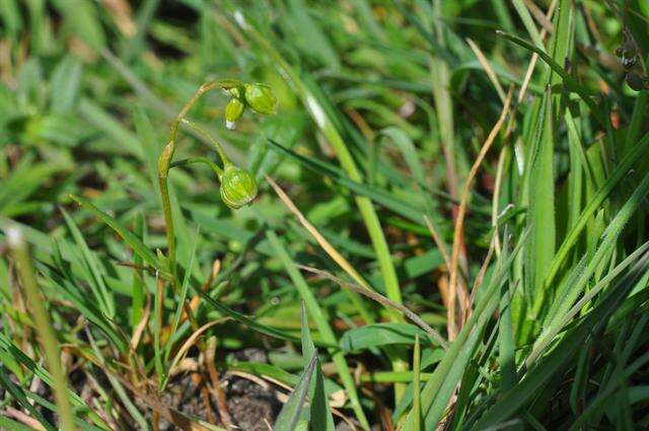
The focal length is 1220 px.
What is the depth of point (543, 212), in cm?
14.8
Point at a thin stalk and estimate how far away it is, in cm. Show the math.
Position in the image: (351, 172)
Edge pixels: (238, 11), (403, 391)
Span in pixels = sqrt((403 - 238)^2 + (391 - 11)^2) = 414 px
Physical span ≈ 5.9 cm
Distance = focal length * physical span / span in pixels = 1220 * 5.9 / 414 = 17.4 cm
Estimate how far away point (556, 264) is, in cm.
14.6
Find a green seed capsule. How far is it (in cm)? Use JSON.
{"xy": [237, 187], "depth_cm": 14.1}
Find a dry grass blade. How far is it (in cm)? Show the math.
Position in the image: (462, 211)
Edge pixels: (450, 339), (511, 87)
Span in pixels = sqrt((511 - 450)^2 + (339 - 87)^2) = 259 px
Physical span ≈ 3.3 cm
Distance = focal length * physical span / span in pixels = 1220 * 3.3 / 259 = 15.5 cm
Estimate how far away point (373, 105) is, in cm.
20.4
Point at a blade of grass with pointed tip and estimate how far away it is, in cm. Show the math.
Position in the image: (320, 324)
Edge pixels: (272, 230), (367, 427)
Span in pixels = sqrt((367 - 272)^2 + (427 - 230)^2) = 219 px
Physical span ≈ 2.8 cm
Distance = focal length * physical span / span in pixels = 1220 * 2.8 / 219 = 15.6 cm
